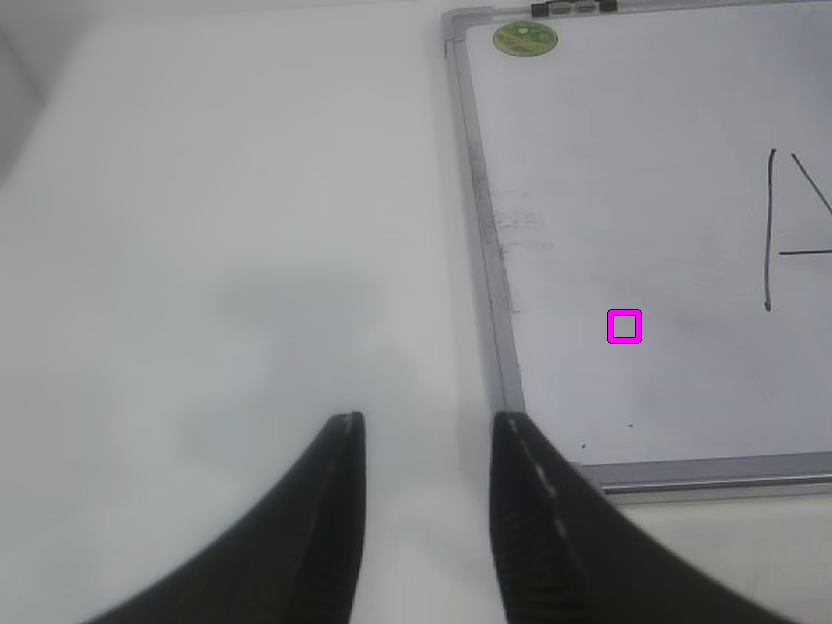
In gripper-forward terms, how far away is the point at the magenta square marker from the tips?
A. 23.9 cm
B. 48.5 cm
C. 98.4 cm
A

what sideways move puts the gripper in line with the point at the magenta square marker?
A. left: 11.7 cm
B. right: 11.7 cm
B

